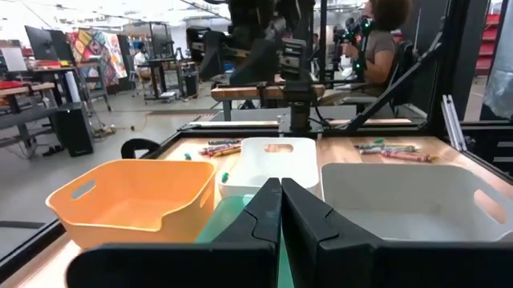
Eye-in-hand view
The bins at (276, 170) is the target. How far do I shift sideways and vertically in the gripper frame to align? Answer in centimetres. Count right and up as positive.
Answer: (2.4, -16.7)
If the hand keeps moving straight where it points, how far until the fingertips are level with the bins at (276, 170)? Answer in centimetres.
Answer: 37.6
